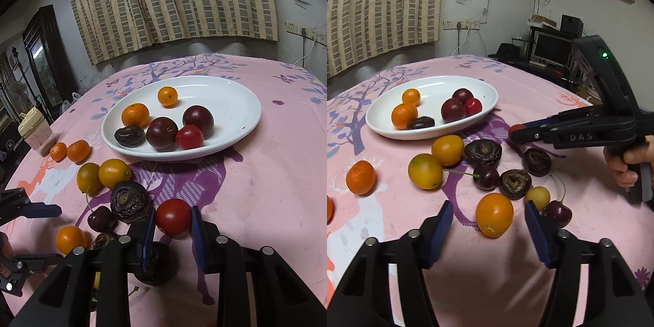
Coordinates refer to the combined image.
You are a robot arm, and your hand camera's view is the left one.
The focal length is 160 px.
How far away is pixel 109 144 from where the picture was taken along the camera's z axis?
0.188m

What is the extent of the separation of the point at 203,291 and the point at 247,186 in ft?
0.355

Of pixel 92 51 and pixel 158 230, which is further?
pixel 92 51

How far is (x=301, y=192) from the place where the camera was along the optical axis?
112 mm

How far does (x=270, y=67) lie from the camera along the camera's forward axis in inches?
14.01

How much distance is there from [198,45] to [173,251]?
1.129 m

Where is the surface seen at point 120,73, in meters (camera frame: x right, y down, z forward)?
(-0.215, -0.435, 0.637)

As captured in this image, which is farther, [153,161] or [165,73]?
[165,73]

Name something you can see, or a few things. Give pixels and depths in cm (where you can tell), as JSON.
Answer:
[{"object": "red cherry tomato", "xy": [173, 220], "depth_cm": 11.0}, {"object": "dark wrinkled fruit", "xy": [129, 201], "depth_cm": 14.4}, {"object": "white oval plate", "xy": [223, 100], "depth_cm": 24.8}, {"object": "orange kumquat", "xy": [71, 239], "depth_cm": 12.1}, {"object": "cream lid", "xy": [31, 120]}]

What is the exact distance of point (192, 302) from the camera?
3.27 inches

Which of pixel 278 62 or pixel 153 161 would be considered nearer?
pixel 153 161

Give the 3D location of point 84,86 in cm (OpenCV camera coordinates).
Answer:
(-86.0, -83.6, 135.5)

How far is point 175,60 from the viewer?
557 mm

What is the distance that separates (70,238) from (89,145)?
194 mm

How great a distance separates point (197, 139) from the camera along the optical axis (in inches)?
6.41

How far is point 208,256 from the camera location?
6.7 cm

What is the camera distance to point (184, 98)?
29.0cm

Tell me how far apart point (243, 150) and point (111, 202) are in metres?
0.162
